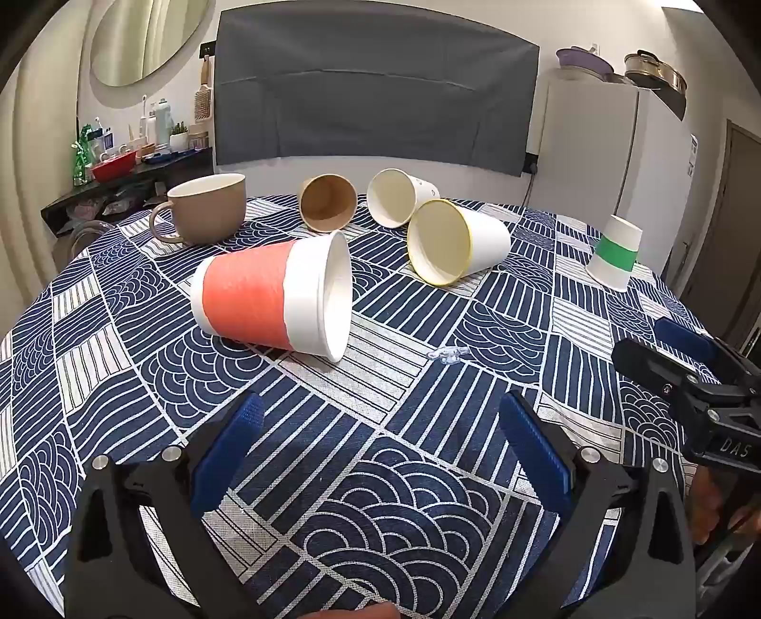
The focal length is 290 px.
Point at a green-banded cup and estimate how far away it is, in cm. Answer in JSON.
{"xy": [614, 259], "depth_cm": 28.9}
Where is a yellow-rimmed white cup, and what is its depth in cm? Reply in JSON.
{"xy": [456, 243], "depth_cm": 23.7}
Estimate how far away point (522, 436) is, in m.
0.089
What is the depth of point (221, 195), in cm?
26.1
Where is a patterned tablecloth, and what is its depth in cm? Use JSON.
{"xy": [380, 476], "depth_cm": 12.0}
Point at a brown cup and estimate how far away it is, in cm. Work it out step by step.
Location: (328, 203)
Opposite edges: (299, 211), (357, 194)
Span in the image = √((357 - 299)² + (211 - 194)²) = 60 px
Real span ≈ 7.0 cm
Depth = focal length · real span / span in the image = 290 · 7.0 / 60 = 33.8 cm
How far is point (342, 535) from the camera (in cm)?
9.5
